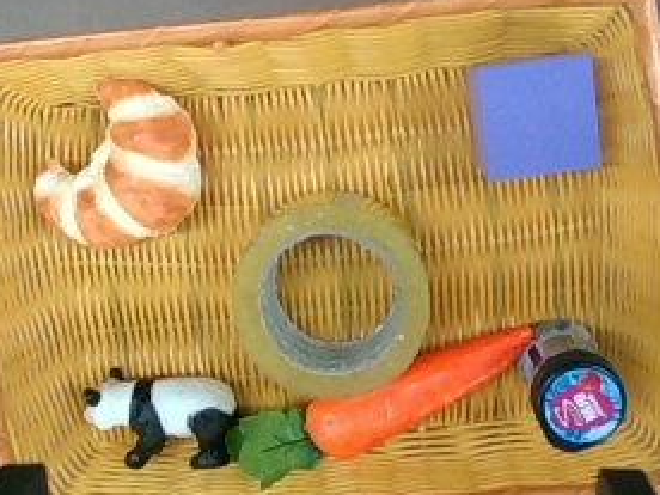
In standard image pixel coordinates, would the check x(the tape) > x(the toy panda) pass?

Yes

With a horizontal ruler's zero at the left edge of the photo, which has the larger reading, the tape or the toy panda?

The tape

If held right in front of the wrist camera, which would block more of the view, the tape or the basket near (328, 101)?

The basket

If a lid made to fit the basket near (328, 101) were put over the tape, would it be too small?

No

